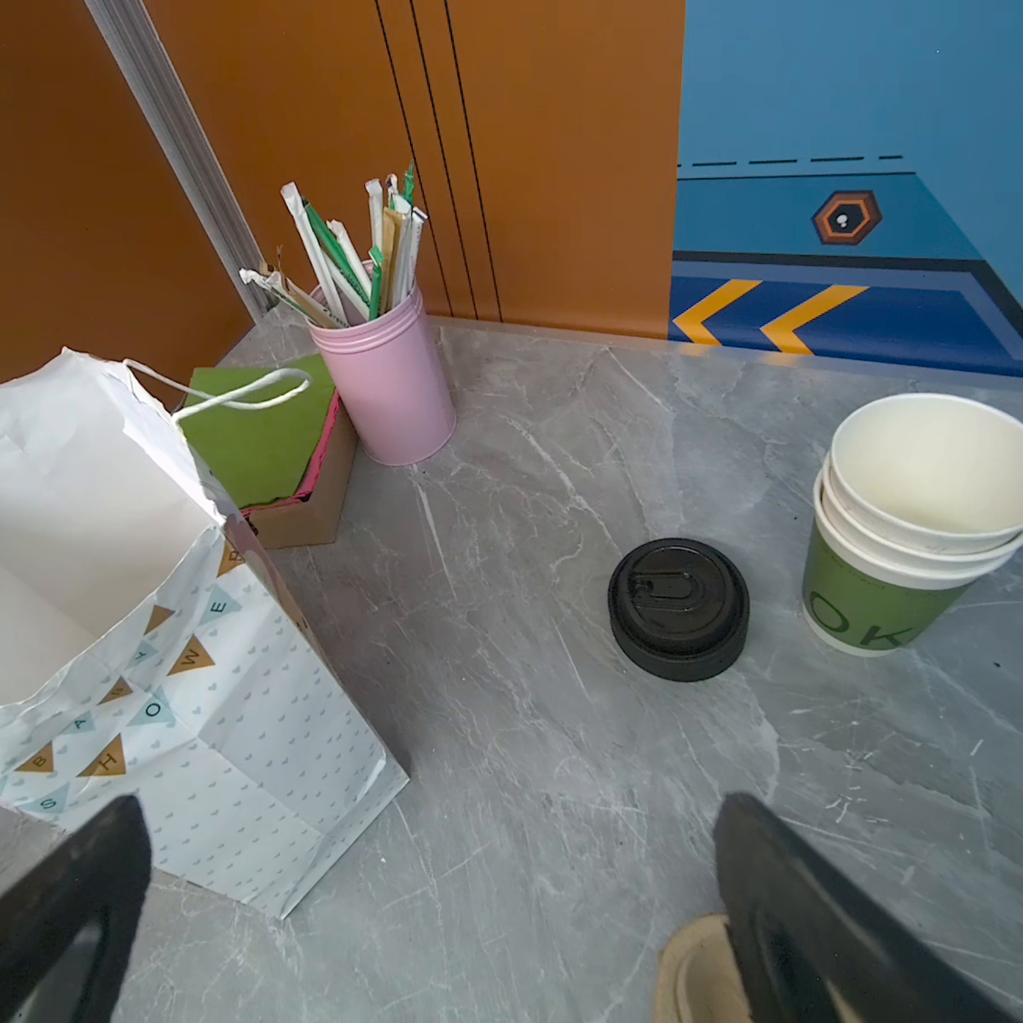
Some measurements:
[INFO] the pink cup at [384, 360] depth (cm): 50
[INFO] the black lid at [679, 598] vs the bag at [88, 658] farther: black lid
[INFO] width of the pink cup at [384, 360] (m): 0.10
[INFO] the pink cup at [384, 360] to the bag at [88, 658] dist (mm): 358
